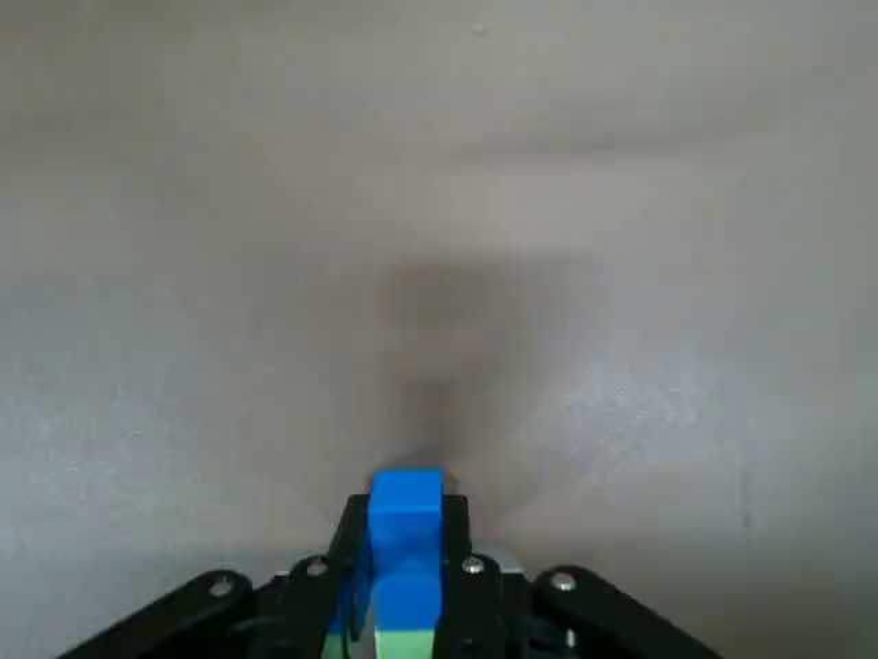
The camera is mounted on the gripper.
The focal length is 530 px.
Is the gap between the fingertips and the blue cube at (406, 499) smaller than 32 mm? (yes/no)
Yes.
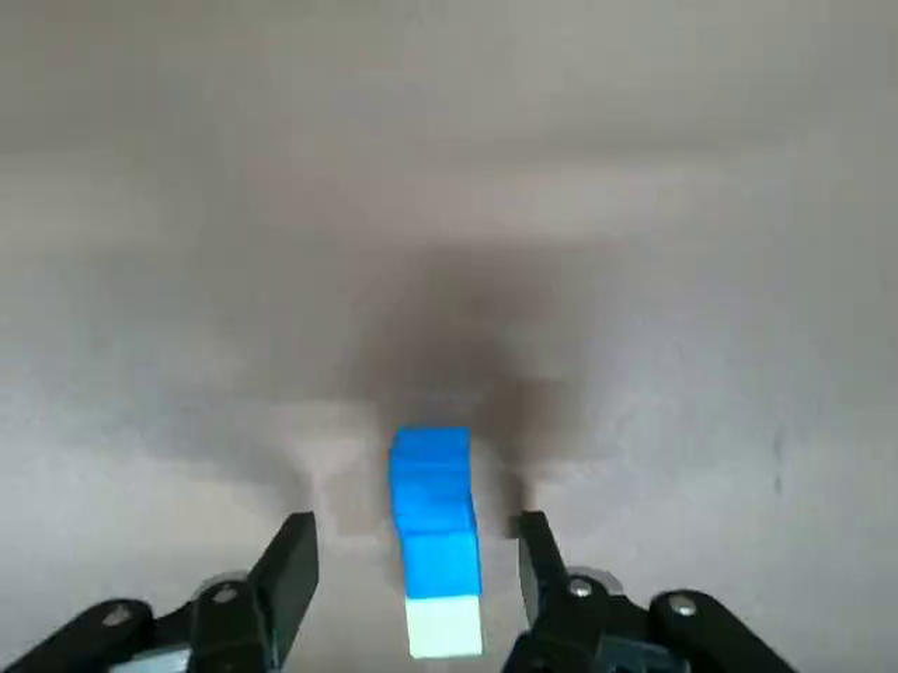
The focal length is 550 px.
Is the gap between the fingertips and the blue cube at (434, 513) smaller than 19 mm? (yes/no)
No.
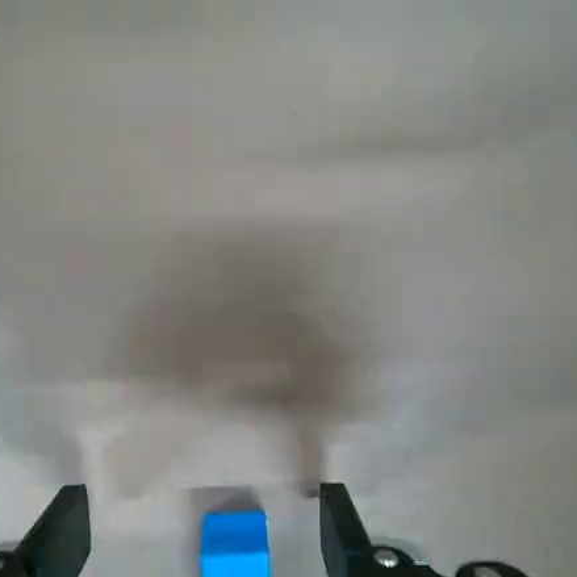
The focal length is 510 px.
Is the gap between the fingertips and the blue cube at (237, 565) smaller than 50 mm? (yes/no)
Yes.
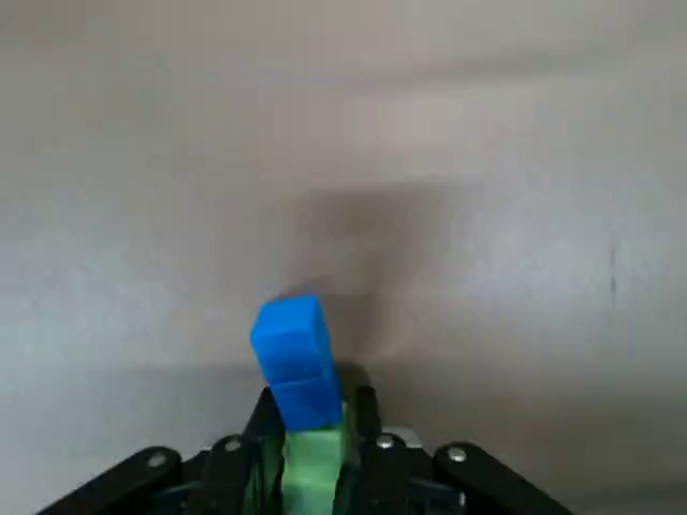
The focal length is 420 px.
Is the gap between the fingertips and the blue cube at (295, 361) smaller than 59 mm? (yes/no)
Yes.
